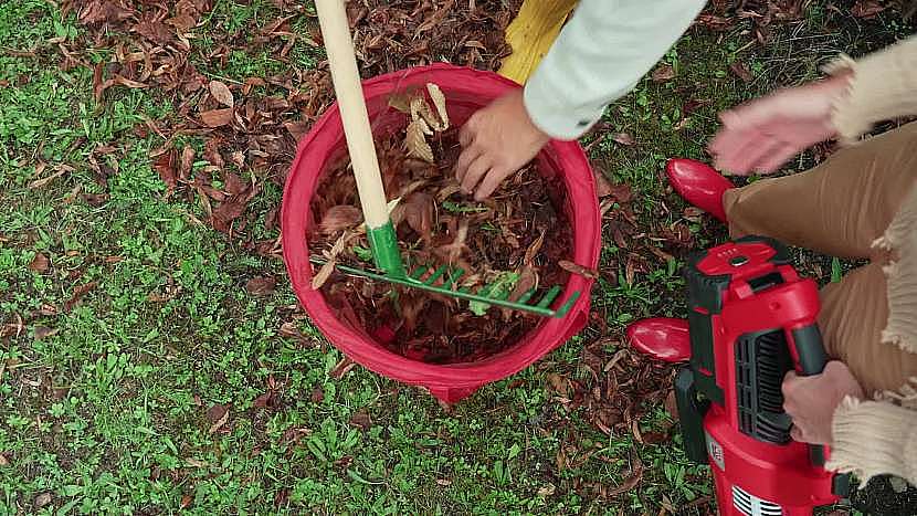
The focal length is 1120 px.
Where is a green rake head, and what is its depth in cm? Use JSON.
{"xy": [464, 293], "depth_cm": 133.3}
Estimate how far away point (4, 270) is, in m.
1.737
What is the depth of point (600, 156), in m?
1.798
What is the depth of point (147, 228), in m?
1.752
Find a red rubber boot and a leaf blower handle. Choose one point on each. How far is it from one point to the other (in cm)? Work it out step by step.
Red rubber boot: pixel (661, 338), depth ≈ 173.0 cm
Leaf blower handle: pixel (810, 367), depth ≈ 135.3 cm
Gap in the image plane ≈ 11.2 cm
Depth gap = 173.0 − 135.3 = 37.7 cm
Distance = √(gap in the image plane² + depth gap²) = √(11.2² + 37.7²) = 39.3 cm
